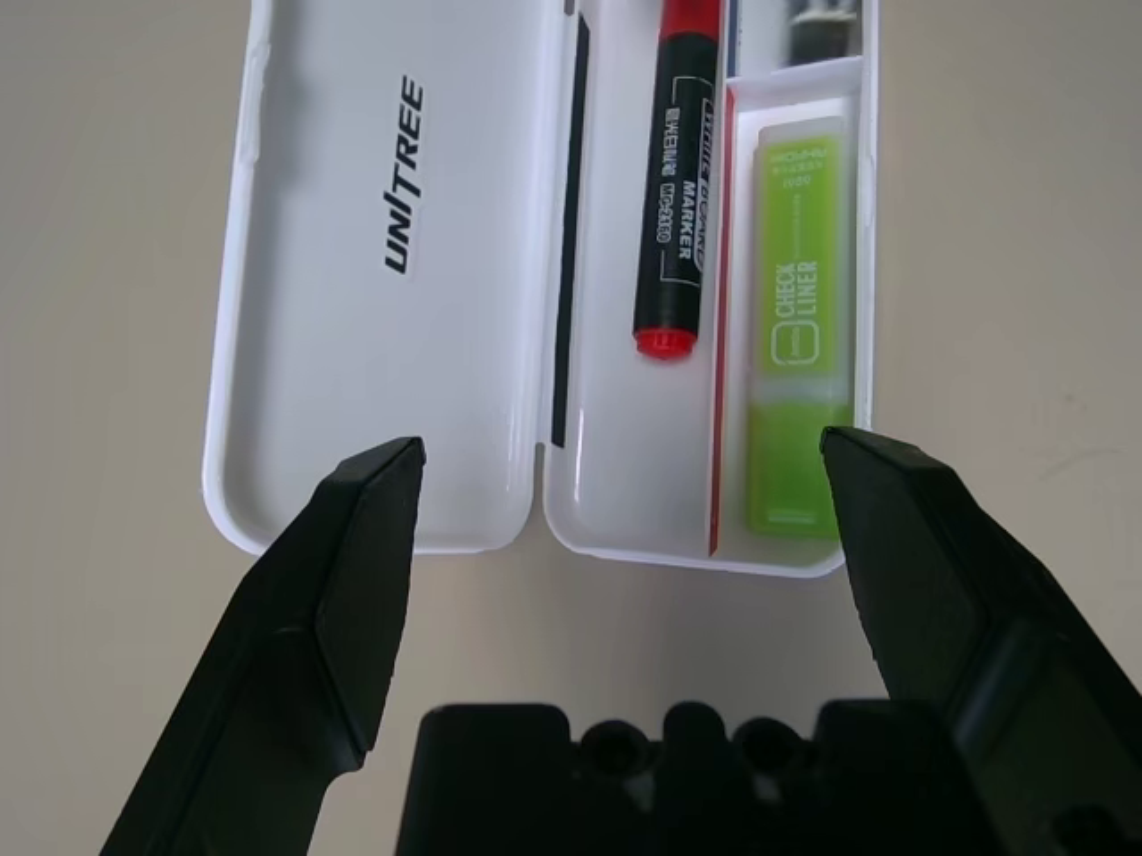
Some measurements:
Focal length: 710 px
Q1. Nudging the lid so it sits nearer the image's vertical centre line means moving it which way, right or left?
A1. right

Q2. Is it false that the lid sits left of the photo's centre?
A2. no

